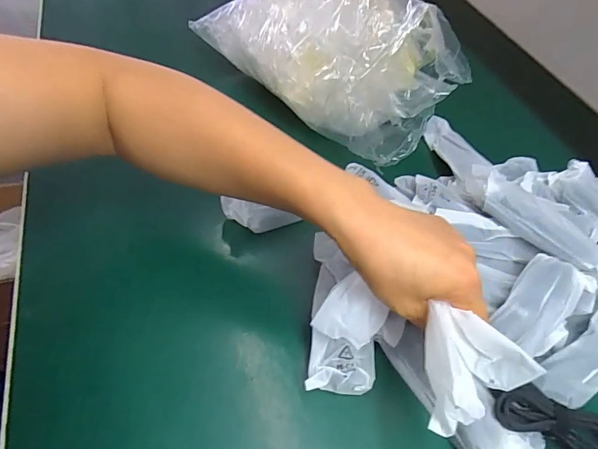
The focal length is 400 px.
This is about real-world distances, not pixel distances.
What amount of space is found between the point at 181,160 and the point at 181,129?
0.071 feet

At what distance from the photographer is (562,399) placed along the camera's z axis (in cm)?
30.2

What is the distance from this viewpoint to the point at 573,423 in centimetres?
29.0

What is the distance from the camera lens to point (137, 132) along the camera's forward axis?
0.282 meters

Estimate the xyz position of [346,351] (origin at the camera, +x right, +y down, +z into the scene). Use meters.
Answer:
(0.037, 0.097, 0.304)

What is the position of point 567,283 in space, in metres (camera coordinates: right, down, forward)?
(0.222, 0.049, 0.320)

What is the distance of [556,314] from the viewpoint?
0.316 meters

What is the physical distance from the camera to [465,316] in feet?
0.843

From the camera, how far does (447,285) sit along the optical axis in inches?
10.01

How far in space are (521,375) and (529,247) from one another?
0.163m

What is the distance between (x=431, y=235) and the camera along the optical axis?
0.263 m

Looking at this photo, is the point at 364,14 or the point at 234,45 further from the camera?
the point at 234,45

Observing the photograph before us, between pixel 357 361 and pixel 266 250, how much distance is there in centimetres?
14.5

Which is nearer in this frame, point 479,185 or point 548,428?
point 548,428

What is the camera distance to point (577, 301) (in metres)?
0.321

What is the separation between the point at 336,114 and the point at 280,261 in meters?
0.177

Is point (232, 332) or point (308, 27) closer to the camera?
point (232, 332)

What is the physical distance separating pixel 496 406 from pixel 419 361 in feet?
0.202

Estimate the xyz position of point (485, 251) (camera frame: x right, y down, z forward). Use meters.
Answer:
(0.172, 0.025, 0.363)

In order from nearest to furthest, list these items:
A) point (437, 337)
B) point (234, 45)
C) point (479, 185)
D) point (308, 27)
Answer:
1. point (437, 337)
2. point (479, 185)
3. point (308, 27)
4. point (234, 45)

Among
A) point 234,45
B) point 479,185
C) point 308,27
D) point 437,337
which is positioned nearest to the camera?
point 437,337

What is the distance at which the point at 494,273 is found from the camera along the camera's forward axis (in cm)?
34.8

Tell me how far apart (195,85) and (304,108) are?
7.62 inches
